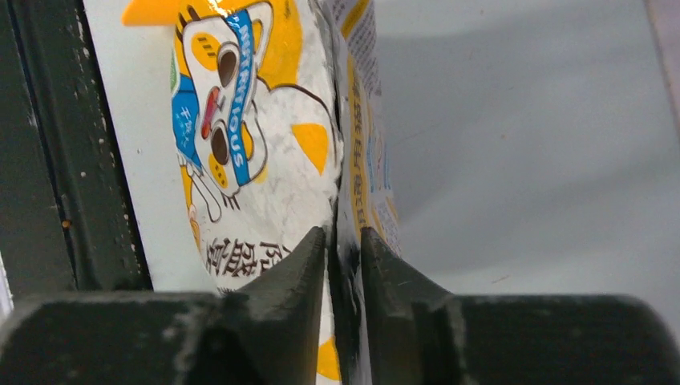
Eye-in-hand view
Figure out whether the point at (464, 190) or the bag at (257, 136) is nearer the camera. Use a full sentence.
Answer: Between the point at (464, 190) and the bag at (257, 136), the nearer to the camera turns out to be the bag at (257, 136).
what is distance of the point at (564, 161) to the camera
Use a full sentence.
Answer: The range from the camera to the point at (564, 161) is 44.8 centimetres.
Let me know the depth of the point at (345, 160). Use a full sentence.
Answer: Seen from the camera, the point at (345, 160) lies at a depth of 13.9 centimetres.
How far does the point at (63, 103) lie from the point of view of this shot? Use a full sentence.
Answer: By my estimate, the point at (63, 103) is 35.6 centimetres from the camera.
Distance from camera to the point at (384, 54): does it exceed 30 centimetres?
Answer: Yes
Is the point at (135, 48) more than 60 centimetres from where the picture was taken?
Answer: No
